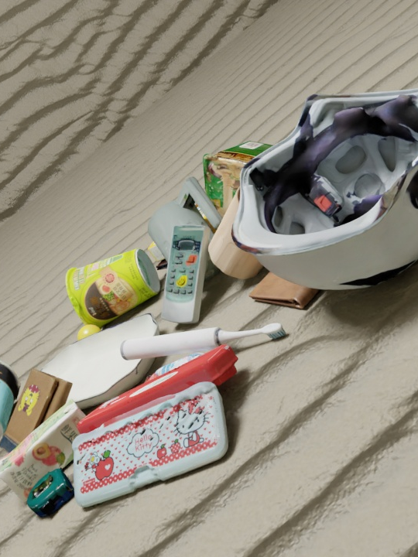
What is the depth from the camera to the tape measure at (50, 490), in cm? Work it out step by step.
Edge pixels: (31, 510), (67, 477)
Physical size parallel to the image plane: about 5.6 cm
Size in the image = sqrt((67 - 31)^2 + (510 - 477)^2) = 49 px
Focal length: about 710 px
Depth = focal length * physical size / size in the image = 710 * 5.6 / 49 = 81.1 cm
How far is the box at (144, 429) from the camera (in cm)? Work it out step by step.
Edge pixels: (73, 458), (235, 372)
Physical size parallel to the image plane: about 19.6 cm
Size in the image = sqrt((235 - 73)^2 + (458 - 372)^2) = 183 px
Depth = focal length * physical size / size in the image = 710 * 19.6 / 183 = 76.0 cm
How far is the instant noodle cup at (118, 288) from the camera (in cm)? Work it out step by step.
Edge pixels: (70, 302), (158, 275)
Physical size parallel to the image plane: about 14.7 cm
Size in the image = sqrt((158 - 70)^2 + (302 - 275)^2) = 92 px
Depth = focal length * physical size / size in the image = 710 * 14.7 / 92 = 113.4 cm
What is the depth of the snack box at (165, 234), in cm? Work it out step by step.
Edge pixels: (158, 250), (199, 213)
Physical size parallel to the image plane: about 8.9 cm
Size in the image = sqrt((199 - 158)^2 + (250 - 213)^2) = 55 px
Depth = focal length * physical size / size in the image = 710 * 8.9 / 55 = 114.9 cm
